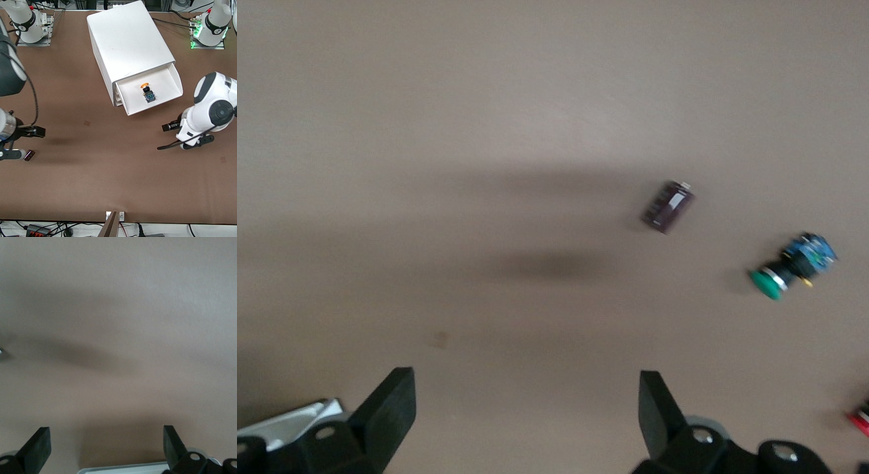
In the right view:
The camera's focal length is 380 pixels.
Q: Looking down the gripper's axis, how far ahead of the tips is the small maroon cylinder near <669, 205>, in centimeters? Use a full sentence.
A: The approach-axis offset between the TCP and the small maroon cylinder near <669, 205> is 24.0 centimeters.
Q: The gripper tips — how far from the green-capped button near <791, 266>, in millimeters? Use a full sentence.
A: The straight-line distance between the gripper tips and the green-capped button near <791, 266> is 360 millimeters.
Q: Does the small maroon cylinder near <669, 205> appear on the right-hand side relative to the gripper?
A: Yes.
